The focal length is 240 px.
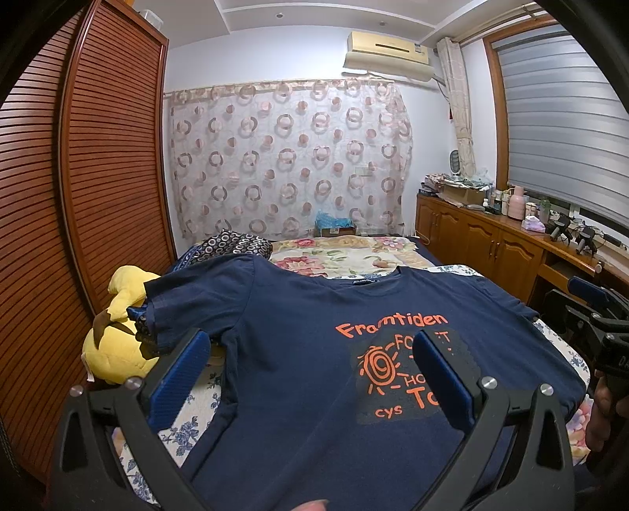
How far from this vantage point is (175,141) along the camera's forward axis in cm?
179.2

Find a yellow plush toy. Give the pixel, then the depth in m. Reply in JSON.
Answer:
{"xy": [114, 353], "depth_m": 0.376}

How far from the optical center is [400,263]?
1.269m

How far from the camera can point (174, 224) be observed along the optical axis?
6.886 ft

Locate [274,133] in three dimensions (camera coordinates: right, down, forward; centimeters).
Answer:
(-33.5, -113.4, 190.9)

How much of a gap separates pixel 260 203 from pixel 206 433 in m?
2.104

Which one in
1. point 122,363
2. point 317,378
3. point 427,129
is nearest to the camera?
point 317,378

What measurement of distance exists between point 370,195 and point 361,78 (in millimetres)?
1173

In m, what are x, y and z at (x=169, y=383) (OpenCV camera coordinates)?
(-0.052, 0.044, 0.068)

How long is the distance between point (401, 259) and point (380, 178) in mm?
1124

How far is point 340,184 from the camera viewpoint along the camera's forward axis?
2.143 meters

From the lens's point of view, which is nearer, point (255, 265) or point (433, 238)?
point (255, 265)

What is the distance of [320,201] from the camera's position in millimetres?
2185

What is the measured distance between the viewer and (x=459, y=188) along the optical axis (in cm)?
157.2

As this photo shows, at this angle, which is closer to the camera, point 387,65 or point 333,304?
point 333,304

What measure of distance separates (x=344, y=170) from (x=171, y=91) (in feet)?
6.212

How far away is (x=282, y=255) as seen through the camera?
1.386 m

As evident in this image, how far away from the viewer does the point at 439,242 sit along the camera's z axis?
1.953 meters
